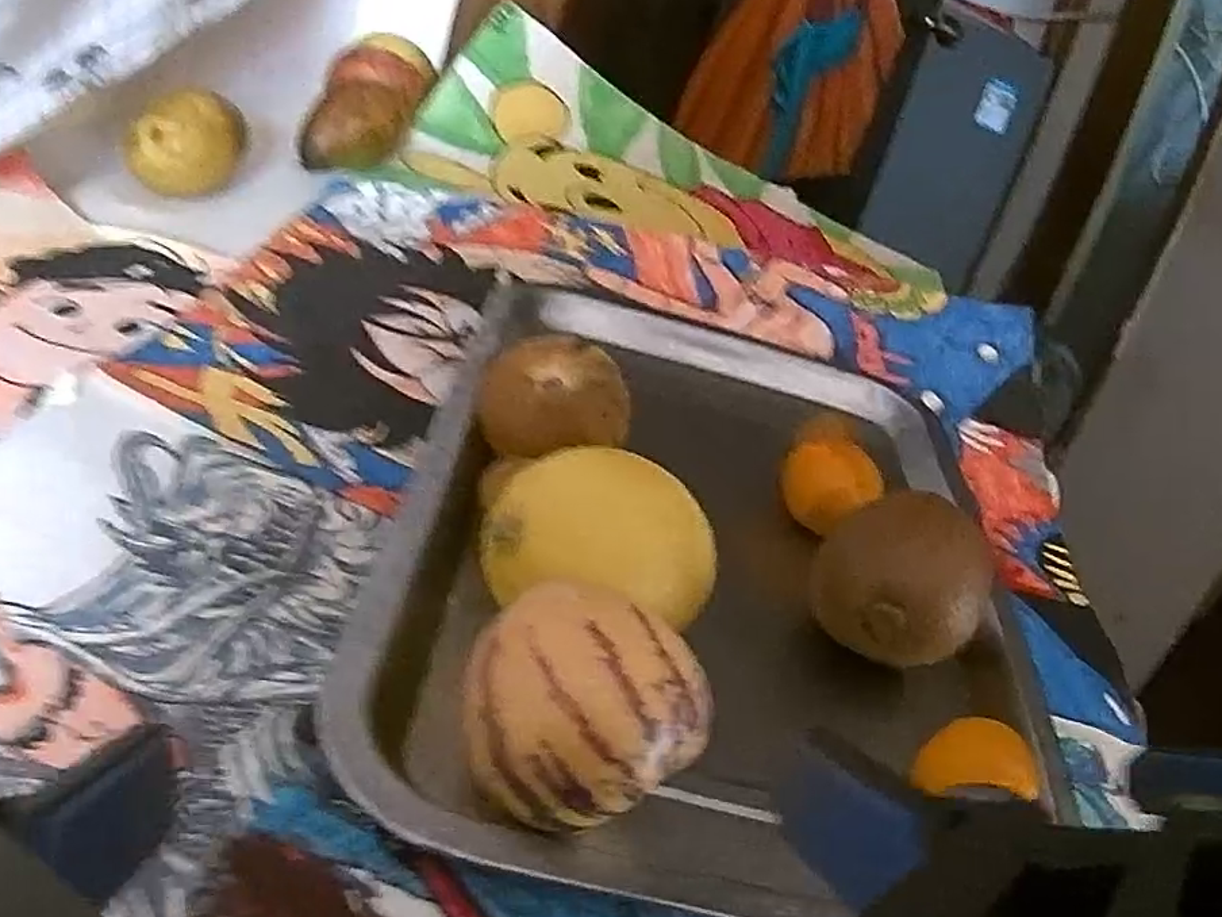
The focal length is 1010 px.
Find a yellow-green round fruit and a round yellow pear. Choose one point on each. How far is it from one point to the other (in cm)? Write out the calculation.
Yellow-green round fruit: at (180, 144), depth ~ 42.8 cm
Round yellow pear: at (600, 515), depth ~ 24.3 cm
Difference in the image plane ~ 23.5 cm
Depth difference = 42.8 - 24.3 = 18.5 cm
Total distance = sqrt(difference in the image plane**2 + depth difference**2) = sqrt(23.5**2 + 18.5**2) = 29.9 cm
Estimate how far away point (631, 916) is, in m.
0.20
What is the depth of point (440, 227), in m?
0.49
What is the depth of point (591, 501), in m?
0.24
